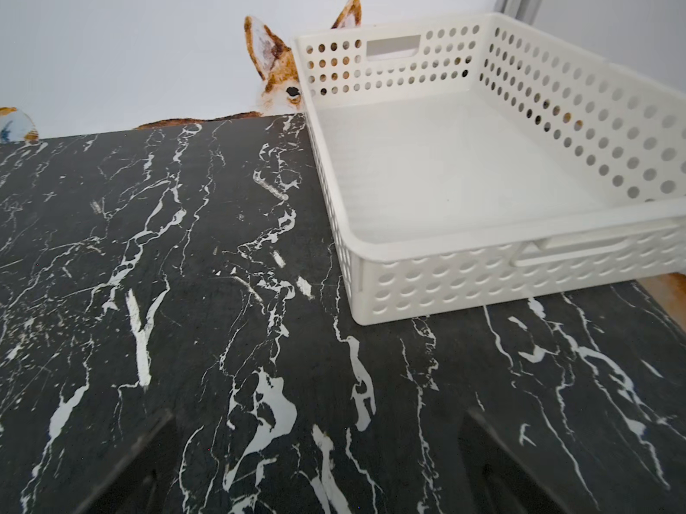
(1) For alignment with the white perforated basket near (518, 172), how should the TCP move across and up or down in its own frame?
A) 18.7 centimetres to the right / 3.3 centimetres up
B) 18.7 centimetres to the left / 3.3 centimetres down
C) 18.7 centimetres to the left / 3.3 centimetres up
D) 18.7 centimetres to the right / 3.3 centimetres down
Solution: A) 18.7 centimetres to the right / 3.3 centimetres up
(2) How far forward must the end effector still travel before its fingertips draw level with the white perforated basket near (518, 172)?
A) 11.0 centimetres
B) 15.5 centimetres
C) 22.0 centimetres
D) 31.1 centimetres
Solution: C) 22.0 centimetres
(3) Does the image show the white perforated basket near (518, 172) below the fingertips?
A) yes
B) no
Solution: B) no
